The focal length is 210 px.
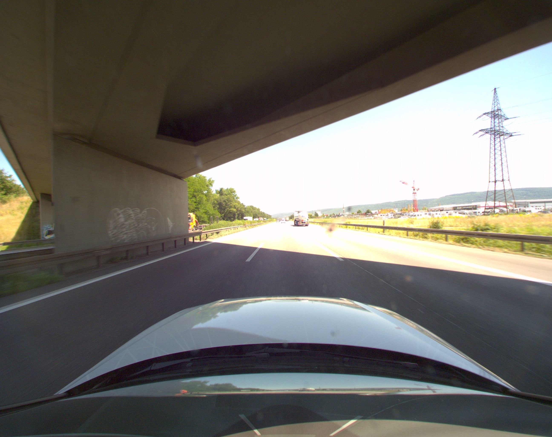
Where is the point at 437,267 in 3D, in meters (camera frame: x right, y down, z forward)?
(4.74, 1.49, 6.19)

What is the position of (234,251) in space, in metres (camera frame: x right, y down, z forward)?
(-2.25, 1.64, 10.19)

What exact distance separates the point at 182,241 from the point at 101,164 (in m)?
7.51

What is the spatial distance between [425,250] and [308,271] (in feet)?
22.1

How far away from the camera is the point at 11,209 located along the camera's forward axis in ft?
94.4

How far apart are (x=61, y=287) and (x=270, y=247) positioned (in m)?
7.95

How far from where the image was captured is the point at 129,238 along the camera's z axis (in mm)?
9827

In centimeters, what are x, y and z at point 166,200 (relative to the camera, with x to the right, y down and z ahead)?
(-716, -105, 1309)

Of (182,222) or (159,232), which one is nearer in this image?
(159,232)

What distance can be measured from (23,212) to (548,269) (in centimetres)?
4876

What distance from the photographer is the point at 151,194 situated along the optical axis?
38.1 ft

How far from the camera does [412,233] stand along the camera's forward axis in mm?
18948

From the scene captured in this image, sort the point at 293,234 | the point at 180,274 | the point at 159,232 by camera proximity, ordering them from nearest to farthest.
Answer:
the point at 180,274
the point at 159,232
the point at 293,234

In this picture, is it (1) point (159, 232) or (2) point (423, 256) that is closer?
(2) point (423, 256)

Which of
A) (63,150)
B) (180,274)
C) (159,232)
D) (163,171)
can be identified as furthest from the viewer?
(163,171)

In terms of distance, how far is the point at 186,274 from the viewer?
575 cm

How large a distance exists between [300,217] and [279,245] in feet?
105

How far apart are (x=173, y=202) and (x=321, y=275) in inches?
471

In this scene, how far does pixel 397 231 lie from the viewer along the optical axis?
68.7ft

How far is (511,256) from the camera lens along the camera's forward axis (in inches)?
311

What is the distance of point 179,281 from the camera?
5231 mm

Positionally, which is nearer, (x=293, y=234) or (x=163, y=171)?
(x=163, y=171)

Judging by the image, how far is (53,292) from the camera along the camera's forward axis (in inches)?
174
